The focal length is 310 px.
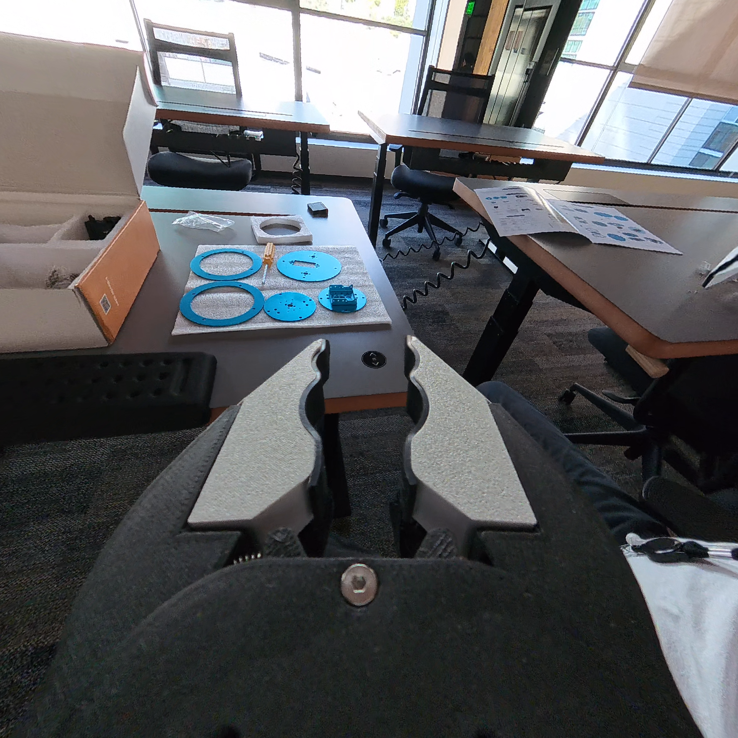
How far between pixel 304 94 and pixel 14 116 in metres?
3.210

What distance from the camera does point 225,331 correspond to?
43.8cm

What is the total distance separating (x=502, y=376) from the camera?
148.1cm

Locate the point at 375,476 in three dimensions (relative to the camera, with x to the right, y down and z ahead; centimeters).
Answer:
(2.3, 36.7, 105.9)

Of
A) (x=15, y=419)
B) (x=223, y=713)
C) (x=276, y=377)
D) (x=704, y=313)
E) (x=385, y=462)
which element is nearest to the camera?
(x=223, y=713)

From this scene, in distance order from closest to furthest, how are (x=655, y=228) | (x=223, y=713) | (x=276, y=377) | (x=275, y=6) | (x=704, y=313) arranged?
(x=223, y=713) → (x=276, y=377) → (x=704, y=313) → (x=655, y=228) → (x=275, y=6)

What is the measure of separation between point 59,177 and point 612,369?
82.79 inches

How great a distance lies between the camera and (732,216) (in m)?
0.965

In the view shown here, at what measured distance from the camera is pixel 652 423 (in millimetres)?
849

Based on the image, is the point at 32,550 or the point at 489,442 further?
the point at 32,550

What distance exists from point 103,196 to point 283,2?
337.5 centimetres

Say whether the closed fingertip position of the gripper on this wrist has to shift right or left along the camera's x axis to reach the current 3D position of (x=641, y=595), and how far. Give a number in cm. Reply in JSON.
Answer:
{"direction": "right", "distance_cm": 4.7}

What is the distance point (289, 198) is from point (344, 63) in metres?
3.113

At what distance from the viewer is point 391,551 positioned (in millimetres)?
908

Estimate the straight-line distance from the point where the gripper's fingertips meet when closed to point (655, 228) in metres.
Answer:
1.029

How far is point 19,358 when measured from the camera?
1.197ft

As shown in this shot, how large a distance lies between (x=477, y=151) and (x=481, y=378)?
120.2 cm

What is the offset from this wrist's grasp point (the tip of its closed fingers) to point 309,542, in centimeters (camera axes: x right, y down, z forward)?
(-7.1, 22.5, 22.2)

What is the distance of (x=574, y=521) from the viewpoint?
0.063 m

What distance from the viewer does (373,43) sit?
2.828 meters

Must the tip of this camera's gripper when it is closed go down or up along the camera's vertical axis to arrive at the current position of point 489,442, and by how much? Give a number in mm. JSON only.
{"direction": "down", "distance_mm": 34}

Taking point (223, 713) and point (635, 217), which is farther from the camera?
point (635, 217)

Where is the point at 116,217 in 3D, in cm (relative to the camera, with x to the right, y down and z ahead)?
(-41.1, -24.7, 50.3)

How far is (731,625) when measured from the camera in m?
0.238

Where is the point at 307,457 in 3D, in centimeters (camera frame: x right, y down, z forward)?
(-1.5, 2.2, 7.7)

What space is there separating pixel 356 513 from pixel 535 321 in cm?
154.3

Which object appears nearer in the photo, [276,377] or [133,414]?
[276,377]
